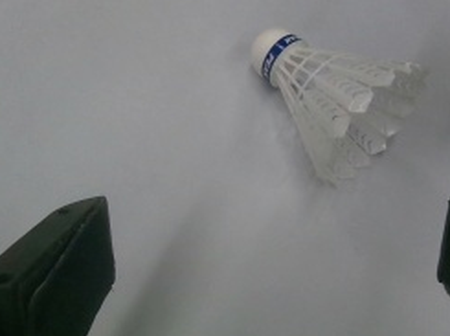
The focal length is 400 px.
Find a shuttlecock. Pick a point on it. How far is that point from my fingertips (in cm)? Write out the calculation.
Where the fingertips would meet: pixel (271, 217), depth ≈ 11.4 cm
Shuttlecock: pixel (335, 109), depth ≈ 15.7 cm
Ahead = object depth − fingertip depth = 15.7 − 11.4 = 4.3 cm
Right of the fingertips ≈ 2.9 cm
Down from the fingertips ≈ -4.0 cm
Straight-line distance = √(ahead² + right² + down²) = √(4.3² + 2.9² + (-4.0)²) = 6.5 cm
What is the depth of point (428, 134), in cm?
22.1
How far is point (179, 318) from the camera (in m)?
0.152
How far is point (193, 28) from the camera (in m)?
0.212
